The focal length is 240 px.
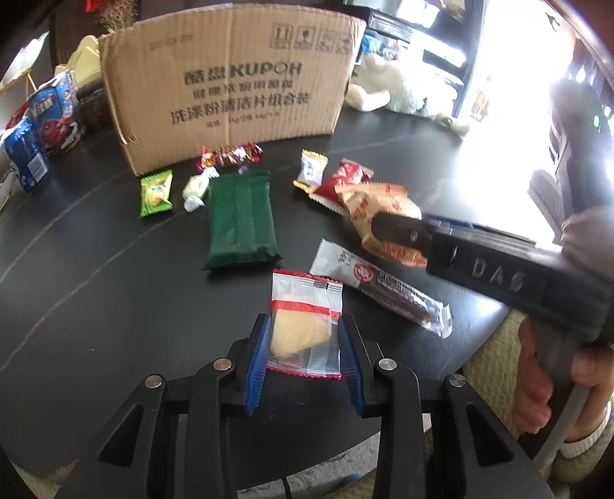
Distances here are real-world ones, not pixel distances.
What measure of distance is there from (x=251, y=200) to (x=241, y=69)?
0.117m

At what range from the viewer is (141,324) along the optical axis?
0.123 metres

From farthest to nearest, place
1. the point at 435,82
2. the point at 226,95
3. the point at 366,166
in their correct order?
the point at 435,82 → the point at 366,166 → the point at 226,95

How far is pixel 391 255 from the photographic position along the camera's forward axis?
0.151 meters

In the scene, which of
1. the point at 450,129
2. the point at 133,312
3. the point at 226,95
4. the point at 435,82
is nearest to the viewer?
the point at 133,312

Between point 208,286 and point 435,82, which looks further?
point 435,82

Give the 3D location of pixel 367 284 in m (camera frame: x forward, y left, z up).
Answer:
(0.145, -0.040, -0.015)

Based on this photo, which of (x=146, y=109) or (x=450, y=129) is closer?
(x=146, y=109)

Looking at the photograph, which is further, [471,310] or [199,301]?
[471,310]

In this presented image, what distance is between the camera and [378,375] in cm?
7.1

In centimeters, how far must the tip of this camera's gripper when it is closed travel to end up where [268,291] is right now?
3.3

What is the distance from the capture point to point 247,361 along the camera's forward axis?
0.078 metres

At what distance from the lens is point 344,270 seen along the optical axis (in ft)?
0.485

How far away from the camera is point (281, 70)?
0.158m

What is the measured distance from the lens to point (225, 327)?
0.133 metres

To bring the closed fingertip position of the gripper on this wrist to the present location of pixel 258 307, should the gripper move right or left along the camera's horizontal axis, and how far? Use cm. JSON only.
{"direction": "left", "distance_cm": 2.8}

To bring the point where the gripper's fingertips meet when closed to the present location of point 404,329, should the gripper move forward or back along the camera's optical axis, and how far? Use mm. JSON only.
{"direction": "forward", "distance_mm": 19}

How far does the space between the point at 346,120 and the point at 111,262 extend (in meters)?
0.331

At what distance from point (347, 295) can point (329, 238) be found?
47 mm

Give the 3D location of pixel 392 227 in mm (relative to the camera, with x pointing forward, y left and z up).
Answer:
(133, -53, 20)

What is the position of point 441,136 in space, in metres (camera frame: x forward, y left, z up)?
(0.348, -0.262, 0.236)

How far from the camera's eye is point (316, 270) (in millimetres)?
154

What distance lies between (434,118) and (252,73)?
0.437 metres

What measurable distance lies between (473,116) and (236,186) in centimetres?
379.7

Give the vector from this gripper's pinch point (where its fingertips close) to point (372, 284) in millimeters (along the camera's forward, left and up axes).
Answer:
(14, -44, 20)

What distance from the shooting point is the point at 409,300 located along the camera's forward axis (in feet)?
0.462

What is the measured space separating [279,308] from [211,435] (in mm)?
83
